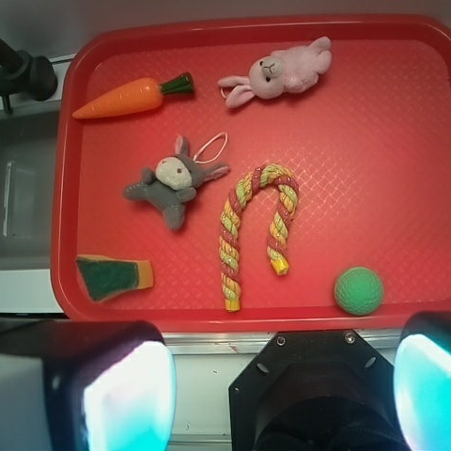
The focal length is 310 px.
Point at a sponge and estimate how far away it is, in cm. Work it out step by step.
Pixel: (113, 277)
Opposite edges: (82, 278), (153, 278)
Size in pixels = 153 - 82 = 71 px
True size ≈ 6.1 cm
Distance = focal length × true size / size in pixels = 310 × 6.1 / 71 = 26.6 cm
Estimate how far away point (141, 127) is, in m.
0.304
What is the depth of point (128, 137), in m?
0.304
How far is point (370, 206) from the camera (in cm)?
28.8
